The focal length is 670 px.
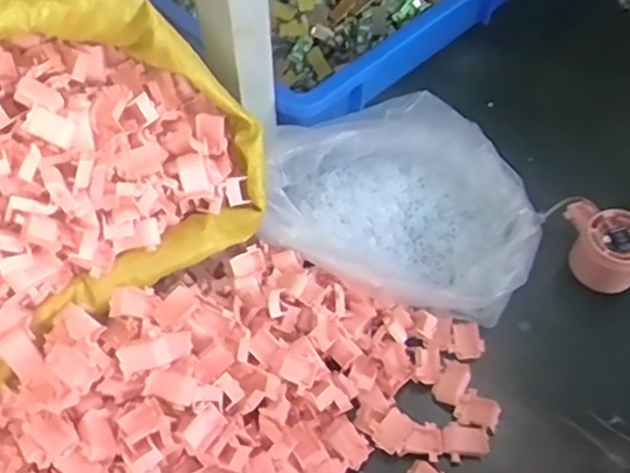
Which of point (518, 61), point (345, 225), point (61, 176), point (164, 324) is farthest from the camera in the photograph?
point (518, 61)

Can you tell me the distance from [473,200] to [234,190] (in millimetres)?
232

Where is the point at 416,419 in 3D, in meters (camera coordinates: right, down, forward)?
(0.079, 0.144, 0.523)

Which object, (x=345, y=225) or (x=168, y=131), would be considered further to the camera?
(x=345, y=225)

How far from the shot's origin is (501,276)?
555mm

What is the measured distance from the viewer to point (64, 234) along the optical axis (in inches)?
17.84

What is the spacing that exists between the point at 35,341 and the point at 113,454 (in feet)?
0.298

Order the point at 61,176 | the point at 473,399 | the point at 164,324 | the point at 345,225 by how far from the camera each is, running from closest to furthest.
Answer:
the point at 61,176 < the point at 164,324 < the point at 473,399 < the point at 345,225

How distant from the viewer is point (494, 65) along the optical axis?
1.080 m

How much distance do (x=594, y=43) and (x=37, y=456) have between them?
0.813 metres

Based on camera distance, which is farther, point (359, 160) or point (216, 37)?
point (359, 160)

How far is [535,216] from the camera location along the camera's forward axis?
1.921 feet

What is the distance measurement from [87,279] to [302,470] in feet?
0.662

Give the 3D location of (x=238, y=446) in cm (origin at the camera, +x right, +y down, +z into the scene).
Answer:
(-5.3, 14.6, 46.2)

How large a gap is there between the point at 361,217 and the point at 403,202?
4.7cm

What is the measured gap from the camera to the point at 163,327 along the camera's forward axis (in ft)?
1.551

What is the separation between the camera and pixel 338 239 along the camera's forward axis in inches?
22.09

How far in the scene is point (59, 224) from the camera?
453mm

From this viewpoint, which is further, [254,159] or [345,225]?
[345,225]

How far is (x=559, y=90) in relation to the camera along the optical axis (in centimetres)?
104.5

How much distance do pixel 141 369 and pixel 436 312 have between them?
24.7 centimetres

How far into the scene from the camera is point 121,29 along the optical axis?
44.9 centimetres

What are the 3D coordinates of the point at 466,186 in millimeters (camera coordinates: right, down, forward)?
(138, -45, 607)
